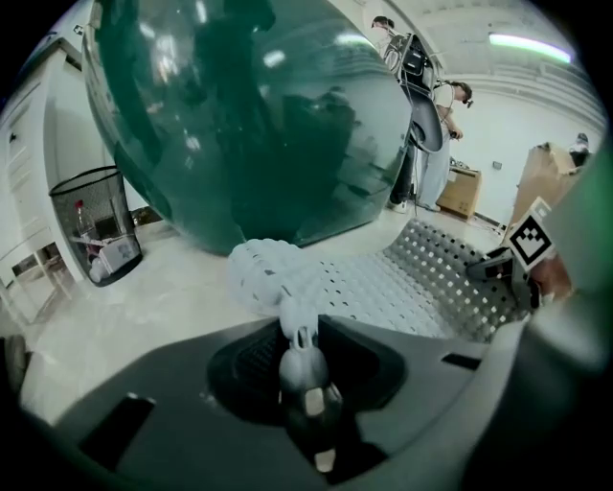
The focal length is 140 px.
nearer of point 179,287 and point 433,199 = point 179,287
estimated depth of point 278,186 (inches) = 9.8
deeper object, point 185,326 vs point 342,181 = point 342,181
